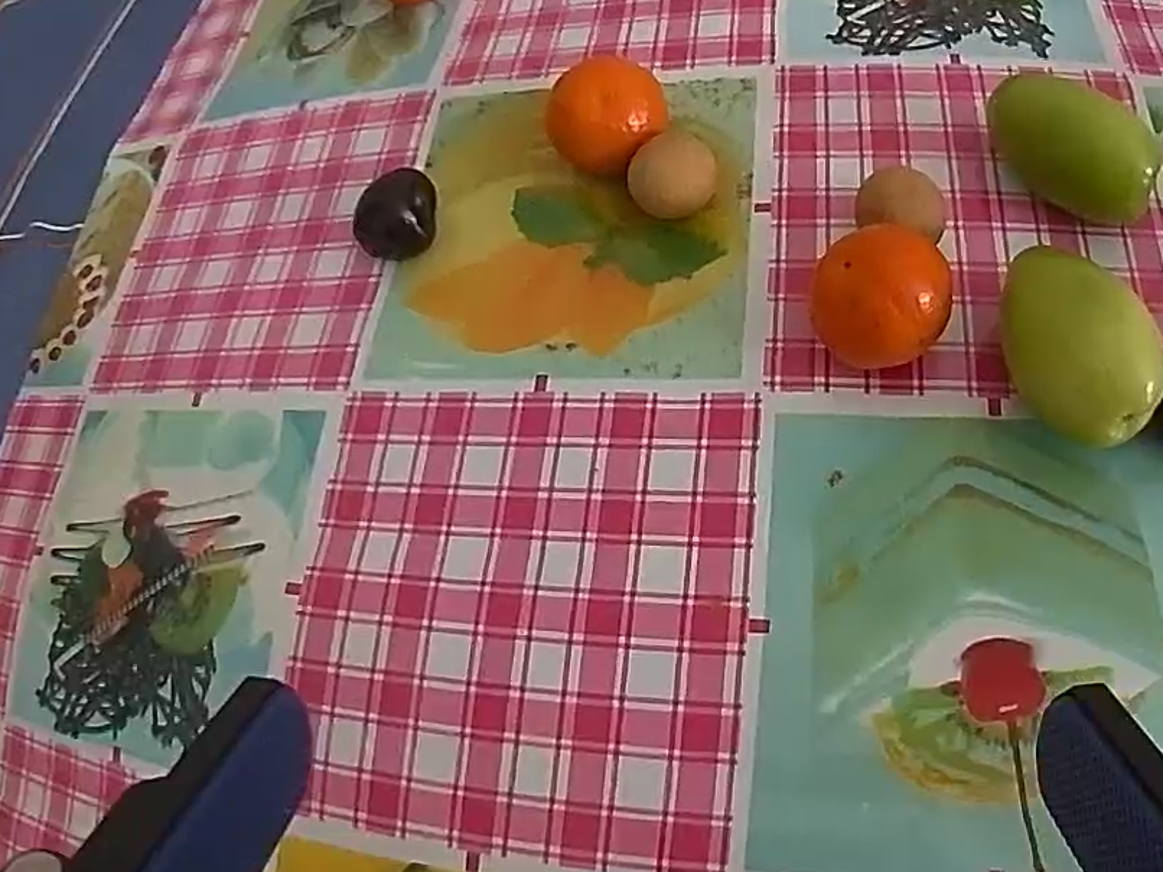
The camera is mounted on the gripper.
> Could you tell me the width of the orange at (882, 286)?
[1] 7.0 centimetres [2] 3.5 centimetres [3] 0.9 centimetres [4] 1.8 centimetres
2
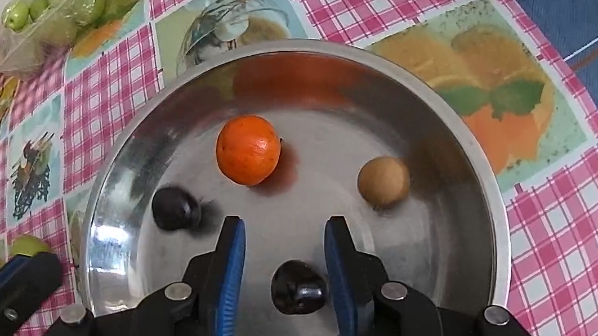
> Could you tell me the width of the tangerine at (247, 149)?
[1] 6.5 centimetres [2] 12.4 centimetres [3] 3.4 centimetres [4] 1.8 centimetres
3
